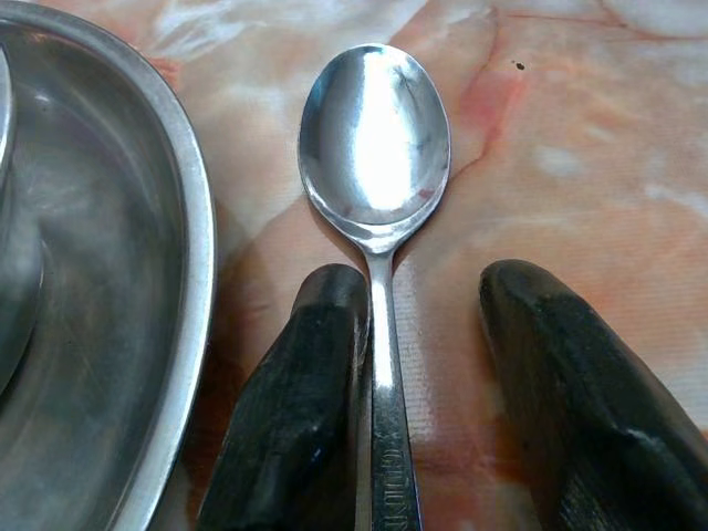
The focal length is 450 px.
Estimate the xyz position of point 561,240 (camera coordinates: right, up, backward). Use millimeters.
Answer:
(54, 5, -114)

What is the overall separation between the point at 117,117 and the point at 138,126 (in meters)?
0.014

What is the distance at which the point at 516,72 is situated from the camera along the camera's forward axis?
138 millimetres

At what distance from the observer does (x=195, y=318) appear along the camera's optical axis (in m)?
0.071

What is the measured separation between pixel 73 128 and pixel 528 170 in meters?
0.129

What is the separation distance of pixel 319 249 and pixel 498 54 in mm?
87

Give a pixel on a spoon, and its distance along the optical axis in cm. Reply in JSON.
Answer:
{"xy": [376, 154], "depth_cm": 11.7}

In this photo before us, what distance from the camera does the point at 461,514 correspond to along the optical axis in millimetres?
87

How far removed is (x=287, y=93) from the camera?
14.7 cm

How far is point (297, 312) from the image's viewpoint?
0.080m

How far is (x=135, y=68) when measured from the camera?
9.9cm

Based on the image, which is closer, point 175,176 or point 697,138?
point 175,176

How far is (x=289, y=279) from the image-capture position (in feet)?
0.386

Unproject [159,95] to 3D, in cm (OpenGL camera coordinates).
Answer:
(-4.0, 3.4, -9.4)

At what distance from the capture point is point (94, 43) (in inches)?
4.32

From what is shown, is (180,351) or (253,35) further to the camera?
(253,35)

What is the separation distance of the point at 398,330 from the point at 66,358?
0.263ft

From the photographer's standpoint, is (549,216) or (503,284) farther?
(549,216)
